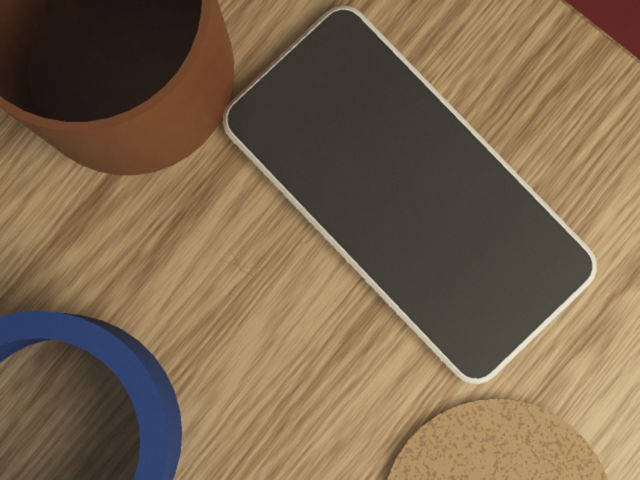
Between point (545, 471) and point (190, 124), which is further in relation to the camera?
point (545, 471)

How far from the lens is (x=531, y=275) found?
1.716ft

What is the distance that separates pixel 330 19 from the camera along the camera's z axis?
532 millimetres

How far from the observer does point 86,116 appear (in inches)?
20.99

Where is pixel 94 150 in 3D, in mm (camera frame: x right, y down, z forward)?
(-80, -32, 468)

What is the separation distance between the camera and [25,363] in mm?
529

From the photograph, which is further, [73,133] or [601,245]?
[601,245]

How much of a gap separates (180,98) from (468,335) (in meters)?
0.157

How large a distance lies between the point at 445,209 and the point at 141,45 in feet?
0.459

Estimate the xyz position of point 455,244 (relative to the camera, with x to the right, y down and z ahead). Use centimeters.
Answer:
(5.4, 0.2, 52.4)

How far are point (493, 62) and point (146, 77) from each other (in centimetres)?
14.1

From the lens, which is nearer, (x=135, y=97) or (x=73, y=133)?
(x=73, y=133)

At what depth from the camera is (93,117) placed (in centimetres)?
53.3

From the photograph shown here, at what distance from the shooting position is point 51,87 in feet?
1.752

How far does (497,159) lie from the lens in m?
0.527

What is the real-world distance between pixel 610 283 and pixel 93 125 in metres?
0.224

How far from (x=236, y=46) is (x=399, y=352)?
0.463 feet

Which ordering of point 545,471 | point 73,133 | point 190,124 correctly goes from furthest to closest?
1. point 545,471
2. point 190,124
3. point 73,133

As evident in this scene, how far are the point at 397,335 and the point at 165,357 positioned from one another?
0.307 feet

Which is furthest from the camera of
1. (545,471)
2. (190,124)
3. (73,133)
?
(545,471)

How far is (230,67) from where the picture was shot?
0.517 meters

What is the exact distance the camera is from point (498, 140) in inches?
21.09

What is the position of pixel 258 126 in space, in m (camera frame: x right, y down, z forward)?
(-0.025, -0.045, 0.528)
